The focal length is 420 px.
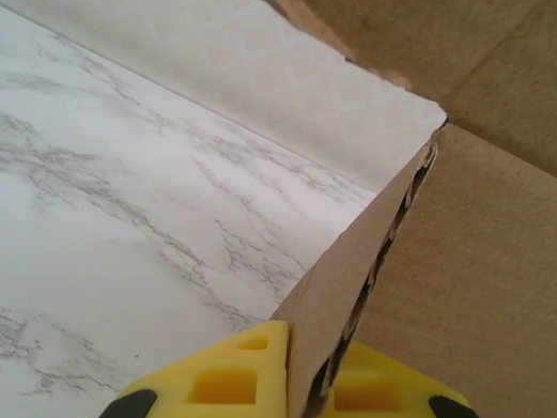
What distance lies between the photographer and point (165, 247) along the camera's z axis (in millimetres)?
305

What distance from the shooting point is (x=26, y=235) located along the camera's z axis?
0.847 ft

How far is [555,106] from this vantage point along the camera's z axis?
69 mm

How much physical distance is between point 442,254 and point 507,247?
15 mm

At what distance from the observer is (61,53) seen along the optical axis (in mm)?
433

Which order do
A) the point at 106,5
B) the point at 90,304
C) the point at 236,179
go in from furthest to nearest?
the point at 106,5 > the point at 236,179 > the point at 90,304

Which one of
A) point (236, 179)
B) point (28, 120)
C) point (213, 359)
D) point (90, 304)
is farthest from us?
point (236, 179)

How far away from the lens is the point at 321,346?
64mm

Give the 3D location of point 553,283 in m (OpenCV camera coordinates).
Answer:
(0.068, 0.019, 0.101)

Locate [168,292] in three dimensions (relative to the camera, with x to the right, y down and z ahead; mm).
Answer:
(-73, 55, 277)

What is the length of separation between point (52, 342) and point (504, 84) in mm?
235

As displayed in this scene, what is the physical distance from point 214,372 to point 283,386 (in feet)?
0.04

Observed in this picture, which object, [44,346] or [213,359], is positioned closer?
[213,359]

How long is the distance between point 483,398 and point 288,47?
42.8cm

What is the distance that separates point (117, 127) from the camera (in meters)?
0.38

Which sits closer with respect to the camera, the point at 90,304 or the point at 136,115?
the point at 90,304

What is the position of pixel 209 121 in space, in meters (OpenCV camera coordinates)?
(-0.078, -0.098, 0.475)

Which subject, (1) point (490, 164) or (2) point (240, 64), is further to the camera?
(2) point (240, 64)

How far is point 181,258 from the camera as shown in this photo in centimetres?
30.4

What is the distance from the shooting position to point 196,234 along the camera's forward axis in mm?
329

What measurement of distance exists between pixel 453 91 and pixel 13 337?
0.23m

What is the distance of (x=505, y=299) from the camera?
0.10 metres

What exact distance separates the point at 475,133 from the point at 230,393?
62 millimetres
